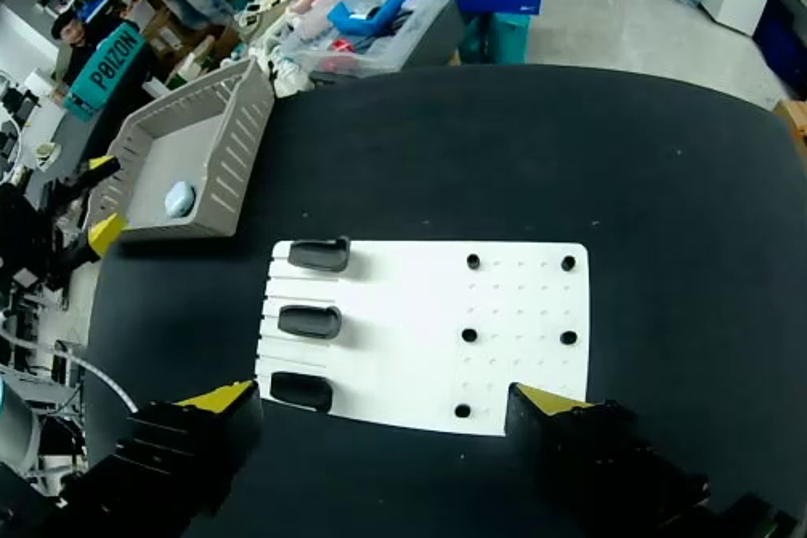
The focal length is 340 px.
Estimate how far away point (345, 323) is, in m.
0.294
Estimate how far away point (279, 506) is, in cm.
26.8
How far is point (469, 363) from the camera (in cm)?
25.4
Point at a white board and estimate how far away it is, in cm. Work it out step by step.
Pixel: (400, 365)
Opposite edges: (421, 428), (425, 242)
Apparent size = √((425 − 421)² + (428 − 242)²) = 186 px
Real size ≈ 15.8 cm
Depth = focal length × real size ÷ apparent size = 340 × 15.8 ÷ 186 = 28.9 cm
